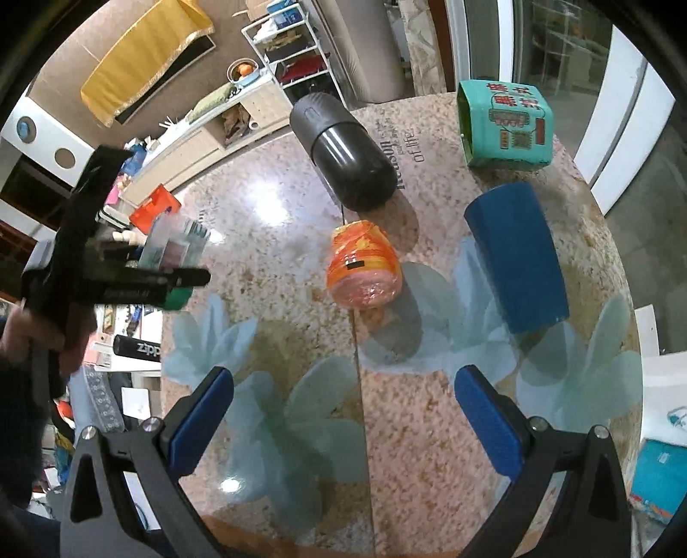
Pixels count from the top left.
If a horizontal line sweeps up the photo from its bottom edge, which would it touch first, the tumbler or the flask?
The tumbler.
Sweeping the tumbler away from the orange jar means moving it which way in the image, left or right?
Right.
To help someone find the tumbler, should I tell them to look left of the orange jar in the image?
No.
